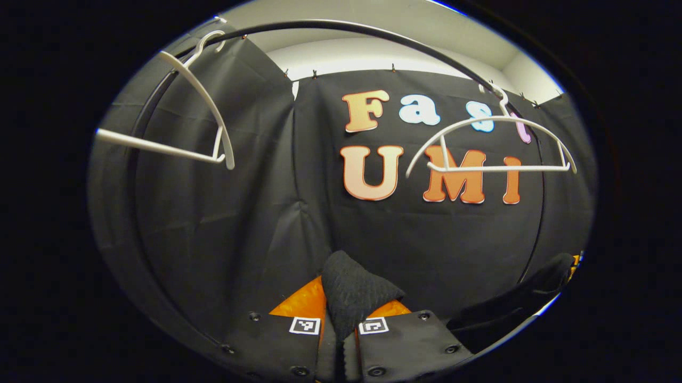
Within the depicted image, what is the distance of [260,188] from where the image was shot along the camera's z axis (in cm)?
74.8

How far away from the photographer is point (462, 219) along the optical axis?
0.669 m

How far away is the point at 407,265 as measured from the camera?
0.757 meters

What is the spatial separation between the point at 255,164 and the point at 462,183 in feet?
3.222

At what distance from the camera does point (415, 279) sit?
0.732 meters

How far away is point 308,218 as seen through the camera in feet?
3.169

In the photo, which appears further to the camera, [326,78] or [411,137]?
[326,78]

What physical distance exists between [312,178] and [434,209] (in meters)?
0.683

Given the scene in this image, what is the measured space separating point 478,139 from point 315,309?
39.72 inches

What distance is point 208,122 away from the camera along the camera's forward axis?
1.390 ft

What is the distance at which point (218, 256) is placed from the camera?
1.580ft

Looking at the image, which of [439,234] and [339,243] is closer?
[439,234]

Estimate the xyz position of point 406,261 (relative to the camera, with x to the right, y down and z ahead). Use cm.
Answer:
(33.9, 38.8, 76.3)

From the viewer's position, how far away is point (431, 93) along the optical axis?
0.718 metres

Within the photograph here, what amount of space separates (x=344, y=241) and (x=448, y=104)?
1065 millimetres

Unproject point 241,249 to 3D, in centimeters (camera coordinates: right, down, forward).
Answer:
(-42.0, 26.4, 60.3)

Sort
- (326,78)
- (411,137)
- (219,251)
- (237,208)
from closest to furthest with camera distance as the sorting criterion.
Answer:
(219,251) → (237,208) → (411,137) → (326,78)
